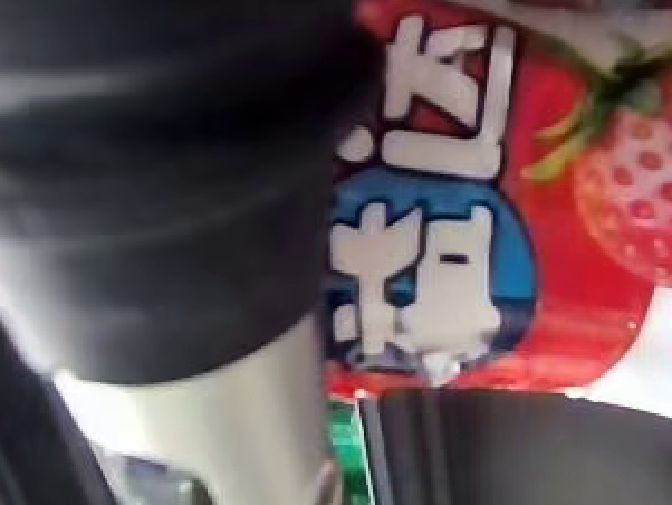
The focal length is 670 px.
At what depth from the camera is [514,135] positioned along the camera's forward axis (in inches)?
3.48

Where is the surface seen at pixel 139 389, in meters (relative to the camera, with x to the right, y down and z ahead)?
(-0.019, 0.013, 0.071)

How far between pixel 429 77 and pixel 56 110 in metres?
0.05

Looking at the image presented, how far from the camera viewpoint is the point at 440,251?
9.0 centimetres

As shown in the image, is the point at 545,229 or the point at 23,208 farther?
the point at 545,229

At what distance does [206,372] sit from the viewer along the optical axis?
70 mm

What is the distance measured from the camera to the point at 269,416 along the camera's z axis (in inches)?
3.00

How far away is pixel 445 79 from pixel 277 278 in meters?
0.04

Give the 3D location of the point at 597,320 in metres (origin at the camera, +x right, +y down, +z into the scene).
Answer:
(0.035, 0.009, 0.088)

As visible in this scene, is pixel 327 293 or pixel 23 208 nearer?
pixel 23 208

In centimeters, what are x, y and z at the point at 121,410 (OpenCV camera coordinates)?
(-2.1, 1.6, 7.3)

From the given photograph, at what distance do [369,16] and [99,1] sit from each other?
0.05 m

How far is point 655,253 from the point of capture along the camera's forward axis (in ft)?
0.28

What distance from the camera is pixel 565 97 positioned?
8.7 centimetres

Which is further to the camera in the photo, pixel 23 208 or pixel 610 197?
pixel 610 197

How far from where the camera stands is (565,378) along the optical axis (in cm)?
9.4

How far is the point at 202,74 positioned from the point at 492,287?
51mm

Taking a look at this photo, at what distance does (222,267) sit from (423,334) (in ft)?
0.12

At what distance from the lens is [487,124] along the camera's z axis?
89 millimetres

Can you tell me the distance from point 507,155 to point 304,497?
0.166 ft

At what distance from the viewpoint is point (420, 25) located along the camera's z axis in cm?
9.3
